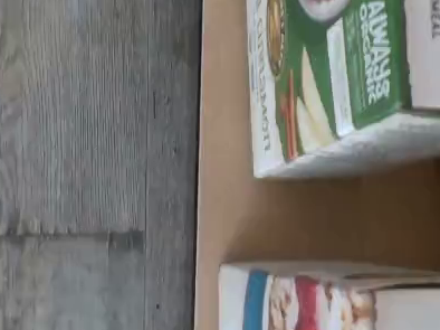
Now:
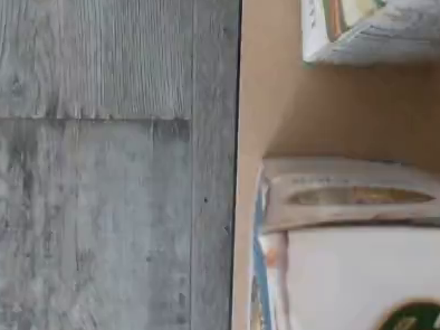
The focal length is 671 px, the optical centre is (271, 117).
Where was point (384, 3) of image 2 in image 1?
[341, 138]
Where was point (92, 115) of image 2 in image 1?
[51, 231]
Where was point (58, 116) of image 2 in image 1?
[18, 233]
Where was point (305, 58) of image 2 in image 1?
[256, 174]
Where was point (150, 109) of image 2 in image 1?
[106, 222]
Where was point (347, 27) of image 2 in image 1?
[304, 152]
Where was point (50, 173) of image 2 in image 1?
[9, 288]
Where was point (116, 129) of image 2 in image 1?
[74, 243]
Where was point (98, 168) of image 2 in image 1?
[56, 280]
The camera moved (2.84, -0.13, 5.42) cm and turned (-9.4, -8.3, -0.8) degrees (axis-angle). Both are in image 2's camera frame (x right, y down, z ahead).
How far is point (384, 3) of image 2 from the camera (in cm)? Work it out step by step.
In image 1: (341, 138)
Lens distortion: small
With the camera's turn undone = (341, 138) rotated by (9.4, 8.3, 0.8) degrees = (443, 28)
Disparity in x = 443 − 384 = 59 px
Pixels from centre = 443 − 271 = 172 px
Depth = (focal length × move right − pixels from centre × move ahead) ÷ disparity = (671 × 2.84 − 172 × 5.42) ÷ 59 = (1905.64 − 932.24) ÷ 59 = 973.4 ÷ 59 = 16.5 cm
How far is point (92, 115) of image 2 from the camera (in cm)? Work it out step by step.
In image 1: (51, 231)
Lens distortion: small
With the camera's turn undone = (51, 231) rotated by (9.4, 8.3, 0.8) degrees = (156, 115)
Disparity in x = 156 − 92 = 64 px
Pixels from centre = 156 − 271 = -115 px
Depth = (focal length × move right − pixels from centre × move ahead) ÷ disparity = (671 × 2.84 − (-115) × 5.42) ÷ 64 = (1905.64 − (-623.3)) ÷ 64 = 2528.94 ÷ 64 = 39.5 cm
